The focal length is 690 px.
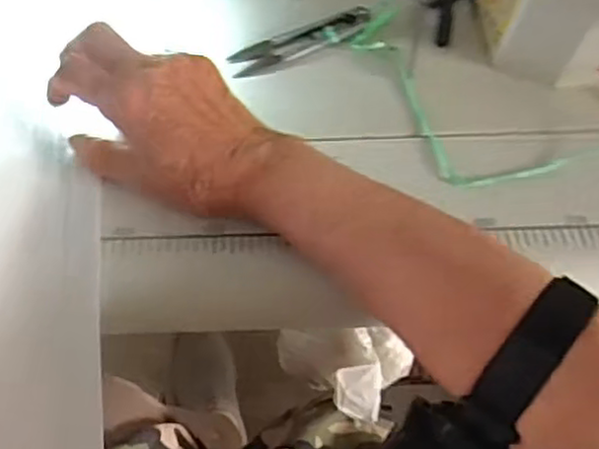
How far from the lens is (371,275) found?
326 mm

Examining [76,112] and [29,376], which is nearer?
[29,376]

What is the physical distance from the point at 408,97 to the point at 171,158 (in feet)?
0.54

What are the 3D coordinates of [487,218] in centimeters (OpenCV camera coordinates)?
(10.1, -0.3, 39.8)

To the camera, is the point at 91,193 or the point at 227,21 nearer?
the point at 91,193

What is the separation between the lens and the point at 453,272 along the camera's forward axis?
315mm

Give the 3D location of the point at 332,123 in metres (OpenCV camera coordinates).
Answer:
(0.018, -0.061, 0.432)

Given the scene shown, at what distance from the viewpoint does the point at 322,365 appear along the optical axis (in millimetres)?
558

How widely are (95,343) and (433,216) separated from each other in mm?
177

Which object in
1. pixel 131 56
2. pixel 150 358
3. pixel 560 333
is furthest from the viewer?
pixel 150 358

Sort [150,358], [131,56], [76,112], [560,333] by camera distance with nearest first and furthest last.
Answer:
[560,333], [131,56], [76,112], [150,358]

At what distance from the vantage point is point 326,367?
55.7cm

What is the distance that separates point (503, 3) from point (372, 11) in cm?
7.9

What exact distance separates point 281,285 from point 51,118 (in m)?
0.17

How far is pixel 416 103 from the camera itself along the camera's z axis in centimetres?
43.6

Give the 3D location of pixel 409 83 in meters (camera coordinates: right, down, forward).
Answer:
(0.065, -0.087, 0.443)

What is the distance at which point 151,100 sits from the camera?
0.35m

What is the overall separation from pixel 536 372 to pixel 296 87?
0.23 m

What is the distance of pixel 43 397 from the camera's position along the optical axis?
31.7 cm

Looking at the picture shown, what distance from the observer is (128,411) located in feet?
1.71

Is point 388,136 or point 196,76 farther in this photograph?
point 388,136

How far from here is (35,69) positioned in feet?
1.28

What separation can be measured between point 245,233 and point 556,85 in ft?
0.72
